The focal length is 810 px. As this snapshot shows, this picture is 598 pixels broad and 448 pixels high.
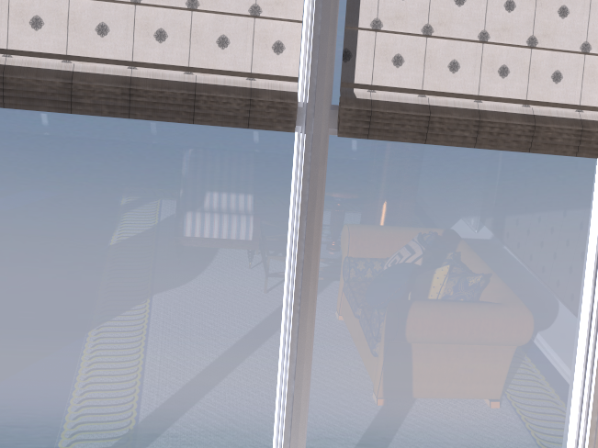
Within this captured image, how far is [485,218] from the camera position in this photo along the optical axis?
2697cm

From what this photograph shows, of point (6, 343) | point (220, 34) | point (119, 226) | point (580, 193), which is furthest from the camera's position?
point (580, 193)

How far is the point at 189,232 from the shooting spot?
2538 centimetres

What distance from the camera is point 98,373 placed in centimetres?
2374

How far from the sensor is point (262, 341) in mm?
25179

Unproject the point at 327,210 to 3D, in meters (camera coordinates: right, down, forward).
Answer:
(0.93, -0.43, 26.50)

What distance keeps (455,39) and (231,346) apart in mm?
21920

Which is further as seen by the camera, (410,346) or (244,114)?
(410,346)

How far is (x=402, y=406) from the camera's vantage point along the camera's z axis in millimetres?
25523

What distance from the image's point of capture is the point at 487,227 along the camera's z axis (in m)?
26.9

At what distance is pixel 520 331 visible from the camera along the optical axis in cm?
2612

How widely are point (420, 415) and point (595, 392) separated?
22.4 metres

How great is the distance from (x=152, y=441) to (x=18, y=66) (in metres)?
21.9

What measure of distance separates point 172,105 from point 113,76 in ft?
0.87

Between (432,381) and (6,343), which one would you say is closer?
(6,343)

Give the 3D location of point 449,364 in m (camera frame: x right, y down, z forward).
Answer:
(4.85, 4.54, 25.93)

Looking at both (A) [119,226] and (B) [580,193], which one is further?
(B) [580,193]

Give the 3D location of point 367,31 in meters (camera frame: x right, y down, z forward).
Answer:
(0.31, -0.85, 3.63)

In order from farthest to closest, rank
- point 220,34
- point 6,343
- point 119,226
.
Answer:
point 119,226 > point 6,343 > point 220,34

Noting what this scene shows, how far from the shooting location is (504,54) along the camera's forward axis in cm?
373

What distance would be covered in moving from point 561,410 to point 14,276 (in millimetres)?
17326

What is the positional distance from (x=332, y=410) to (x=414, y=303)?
4.35 m

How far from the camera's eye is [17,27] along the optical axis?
341 centimetres
